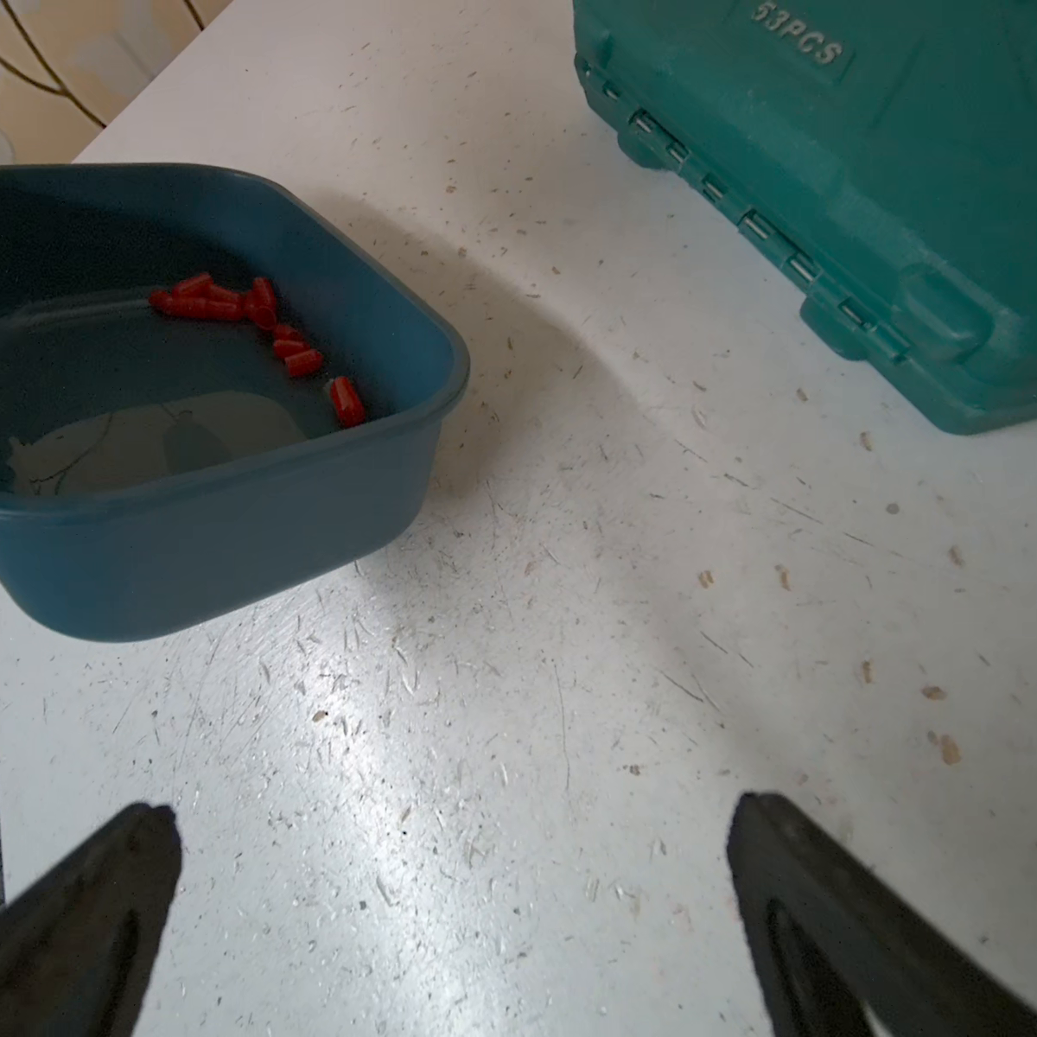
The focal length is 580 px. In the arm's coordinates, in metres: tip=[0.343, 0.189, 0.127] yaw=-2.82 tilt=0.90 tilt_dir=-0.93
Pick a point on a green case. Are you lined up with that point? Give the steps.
Green case: pixel (989, 170)
Going straight down, the gripper lands at: (572, 797)
Offset right in the image ≈ 0.137 m
Offset up in the image ≈ 0.156 m
Image right, in the arm's axes = (cos(yaw), sin(yaw)) = (cos(-2.82), sin(-2.82)) = (-0.949, -0.316)
Image up, in the arm's axes = (-sin(yaw), cos(yaw)) = (0.316, -0.949)
Move = offset right · image right + offset up · image up = 0.137 · (-0.949, -0.316) + 0.156 · (0.316, -0.949) = (-0.081, -0.191) m
Target = tip + move = (0.343, 0.189) + (-0.081, -0.191) = (0.262, -0.002) m
Length of the move = √((-0.081)² + (-0.191)²) = 0.207 m
Lined up (within 0.02 m)? 0.207 ≥ 0.02, so no
